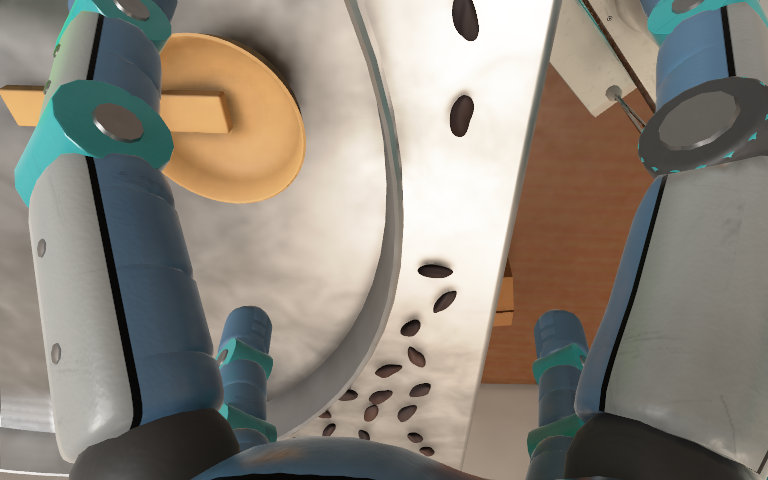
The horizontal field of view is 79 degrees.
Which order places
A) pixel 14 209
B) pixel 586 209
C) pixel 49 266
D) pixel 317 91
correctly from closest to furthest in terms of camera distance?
pixel 49 266, pixel 317 91, pixel 14 209, pixel 586 209

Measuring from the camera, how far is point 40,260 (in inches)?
2.09

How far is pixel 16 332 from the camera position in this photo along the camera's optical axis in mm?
527

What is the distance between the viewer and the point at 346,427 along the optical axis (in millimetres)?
668

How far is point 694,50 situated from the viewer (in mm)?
66

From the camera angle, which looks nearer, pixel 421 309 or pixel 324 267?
pixel 324 267

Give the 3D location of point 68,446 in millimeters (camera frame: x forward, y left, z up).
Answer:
(46, 31, -20)

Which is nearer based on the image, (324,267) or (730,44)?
(730,44)

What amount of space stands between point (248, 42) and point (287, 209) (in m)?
0.14

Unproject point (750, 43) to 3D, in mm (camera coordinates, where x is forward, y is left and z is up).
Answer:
(61, -48, 26)

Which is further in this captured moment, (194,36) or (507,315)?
(507,315)

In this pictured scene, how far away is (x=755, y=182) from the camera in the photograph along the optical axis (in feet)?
0.17

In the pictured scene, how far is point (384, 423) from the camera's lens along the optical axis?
656 millimetres

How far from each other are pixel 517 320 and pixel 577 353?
168.2 centimetres

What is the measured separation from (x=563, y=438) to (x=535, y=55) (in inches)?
10.75

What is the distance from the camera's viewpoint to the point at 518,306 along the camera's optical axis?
1.69 metres

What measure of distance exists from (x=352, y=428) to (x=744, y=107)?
683mm

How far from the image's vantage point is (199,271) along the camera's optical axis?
451mm

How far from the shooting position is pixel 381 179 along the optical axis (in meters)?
0.37

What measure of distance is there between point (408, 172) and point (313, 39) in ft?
0.41

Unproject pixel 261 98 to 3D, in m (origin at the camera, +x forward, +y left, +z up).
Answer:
(0.320, 0.083, 0.096)

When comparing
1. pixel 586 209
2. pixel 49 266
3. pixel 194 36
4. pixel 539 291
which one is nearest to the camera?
pixel 49 266

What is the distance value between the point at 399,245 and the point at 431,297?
0.15 m
